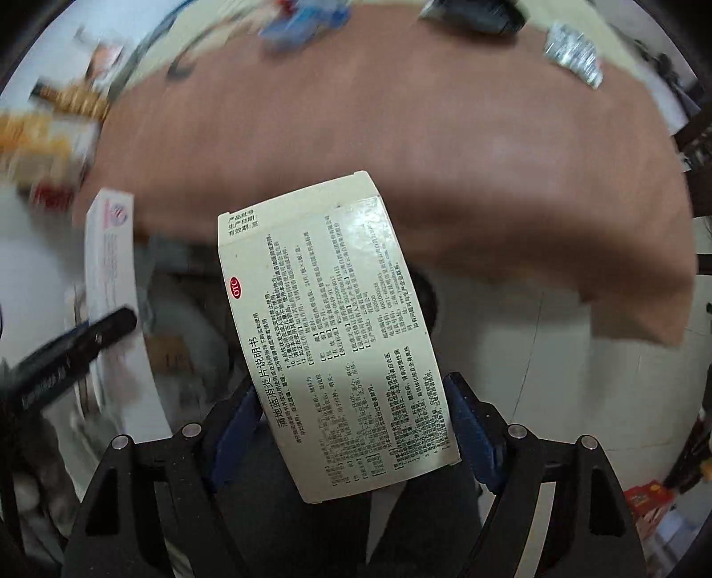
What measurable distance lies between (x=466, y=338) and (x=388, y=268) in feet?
2.518

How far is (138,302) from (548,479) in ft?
2.612

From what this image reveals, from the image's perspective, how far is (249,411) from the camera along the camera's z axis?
3.57 inches

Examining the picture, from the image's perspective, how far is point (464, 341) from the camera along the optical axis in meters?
0.784

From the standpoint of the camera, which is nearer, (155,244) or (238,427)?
(238,427)

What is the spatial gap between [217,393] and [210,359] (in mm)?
120

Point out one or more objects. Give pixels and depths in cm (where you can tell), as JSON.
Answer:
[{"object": "cream medicine box", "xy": [329, 329], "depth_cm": 10.1}, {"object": "blue pack", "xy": [302, 22]}, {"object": "silver packet", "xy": [574, 53]}, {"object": "white box", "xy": [111, 266]}]

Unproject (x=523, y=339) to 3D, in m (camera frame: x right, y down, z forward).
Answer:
(0.532, 0.125, 0.732)

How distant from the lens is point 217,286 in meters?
1.013

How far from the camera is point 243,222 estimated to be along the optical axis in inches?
4.15

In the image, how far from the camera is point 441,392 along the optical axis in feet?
0.326

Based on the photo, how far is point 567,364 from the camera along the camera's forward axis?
68.3 centimetres

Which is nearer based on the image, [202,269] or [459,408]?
[459,408]

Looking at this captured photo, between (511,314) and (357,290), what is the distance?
31.79 inches

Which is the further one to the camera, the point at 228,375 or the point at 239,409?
the point at 228,375

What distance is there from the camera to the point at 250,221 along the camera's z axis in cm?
10.5

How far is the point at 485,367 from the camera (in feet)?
2.503

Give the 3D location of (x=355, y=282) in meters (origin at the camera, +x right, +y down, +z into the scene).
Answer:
(0.001, -0.006, 0.103)
